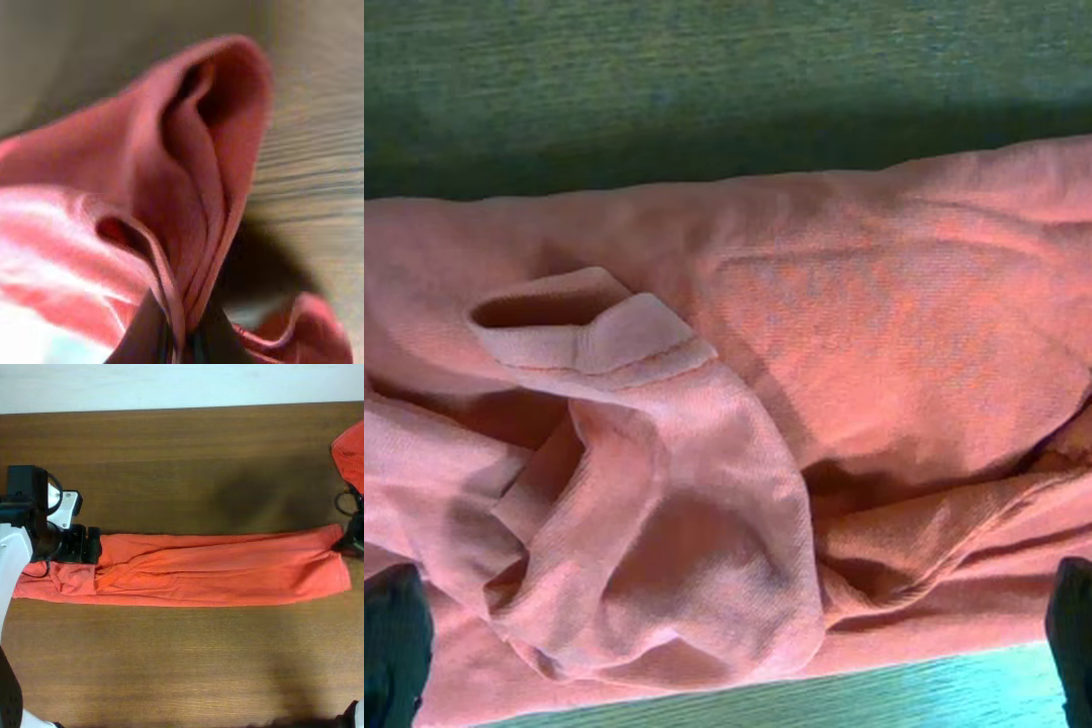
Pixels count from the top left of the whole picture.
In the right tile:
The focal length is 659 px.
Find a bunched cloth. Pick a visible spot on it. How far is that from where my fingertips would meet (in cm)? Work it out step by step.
Where the fingertips would meet: pixel (737, 597), depth ≈ 9.5 cm
Bunched cloth: pixel (700, 405), depth ≈ 13.7 cm
Forward = object depth - fingertip depth = 13.7 - 9.5 = 4.2 cm
Right of the fingertips ≈ -0.8 cm
Down from the fingertips ≈ -2.5 cm
Total distance = √(forward² + right² + down²) = √(4.2² + (-0.8)² + (-2.5)²) = 5.0 cm
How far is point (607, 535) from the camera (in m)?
0.15
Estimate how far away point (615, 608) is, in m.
0.15
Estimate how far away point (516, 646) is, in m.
0.17
